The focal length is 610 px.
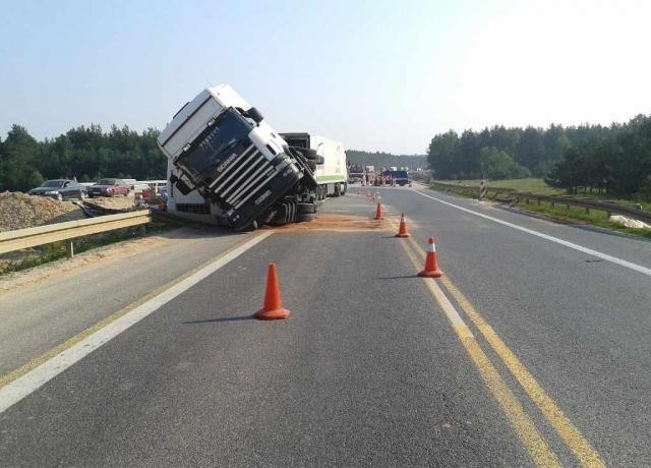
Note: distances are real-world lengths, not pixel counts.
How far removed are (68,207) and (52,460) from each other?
83.2 feet

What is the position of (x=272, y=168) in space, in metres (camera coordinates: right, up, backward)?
(-1.47, 1.81, -16.84)

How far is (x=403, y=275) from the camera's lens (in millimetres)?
10266

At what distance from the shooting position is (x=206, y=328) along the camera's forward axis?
6711 millimetres

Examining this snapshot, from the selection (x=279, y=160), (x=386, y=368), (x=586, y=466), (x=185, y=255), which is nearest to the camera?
(x=586, y=466)

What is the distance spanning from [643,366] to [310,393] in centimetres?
296

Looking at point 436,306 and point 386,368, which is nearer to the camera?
point 386,368

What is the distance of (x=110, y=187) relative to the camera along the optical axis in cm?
4256

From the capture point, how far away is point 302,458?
143 inches

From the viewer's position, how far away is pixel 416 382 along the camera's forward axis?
4941 millimetres

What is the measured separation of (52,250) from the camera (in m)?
16.4

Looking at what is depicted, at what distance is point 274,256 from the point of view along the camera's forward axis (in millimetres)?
12766

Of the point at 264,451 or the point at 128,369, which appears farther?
the point at 128,369

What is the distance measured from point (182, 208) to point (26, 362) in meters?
13.5

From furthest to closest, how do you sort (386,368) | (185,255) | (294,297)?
(185,255), (294,297), (386,368)

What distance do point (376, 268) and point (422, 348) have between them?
5.19m

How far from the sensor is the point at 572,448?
3.75 metres

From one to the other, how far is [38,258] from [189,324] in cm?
875

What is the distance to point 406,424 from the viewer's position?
411 centimetres

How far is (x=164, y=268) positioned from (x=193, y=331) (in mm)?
4884

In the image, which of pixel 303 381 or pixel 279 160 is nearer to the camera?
pixel 303 381

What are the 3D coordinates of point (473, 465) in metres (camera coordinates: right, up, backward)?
(0.86, -1.35, -3.56)

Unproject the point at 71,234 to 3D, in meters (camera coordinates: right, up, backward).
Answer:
(-5.43, -0.01, -13.09)
